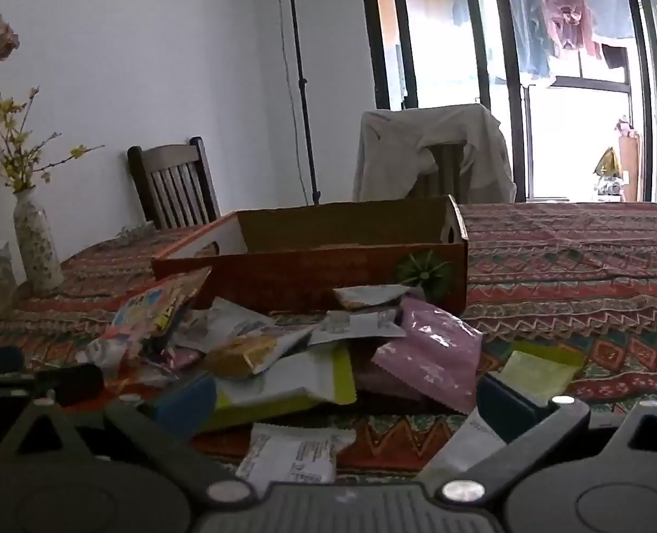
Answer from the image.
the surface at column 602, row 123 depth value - 299.7 centimetres.
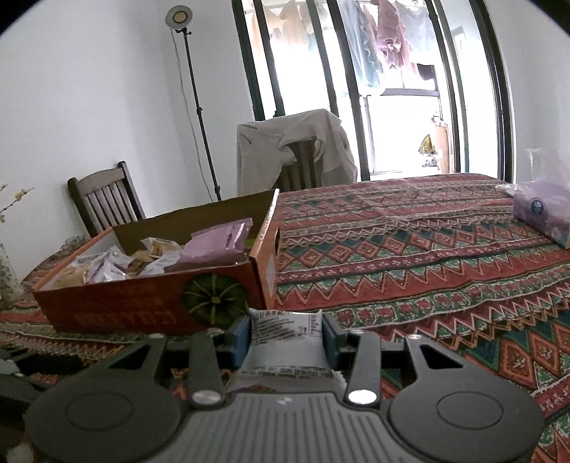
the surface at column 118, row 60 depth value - 94.0 centimetres.
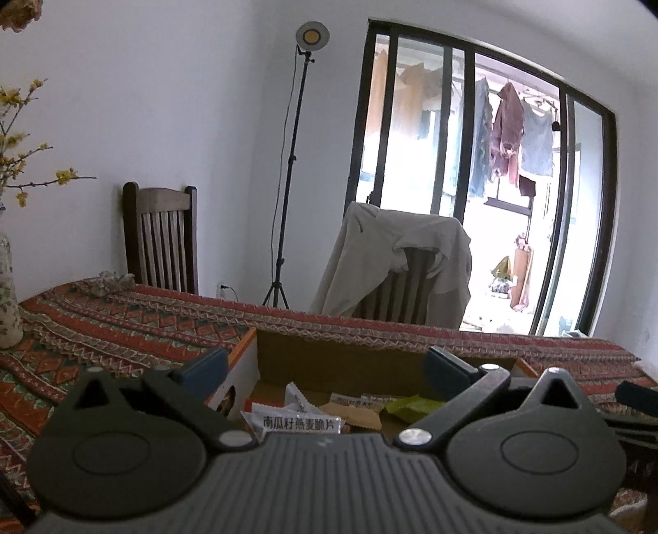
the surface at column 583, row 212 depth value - 201.5 centimetres.
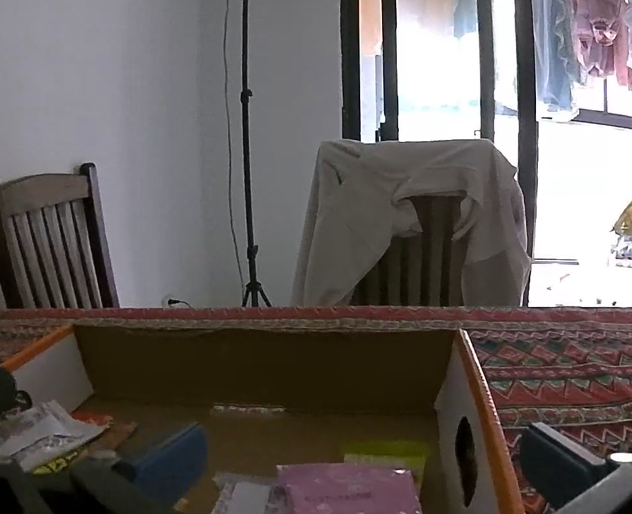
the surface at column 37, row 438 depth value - 23.5 centimetres.
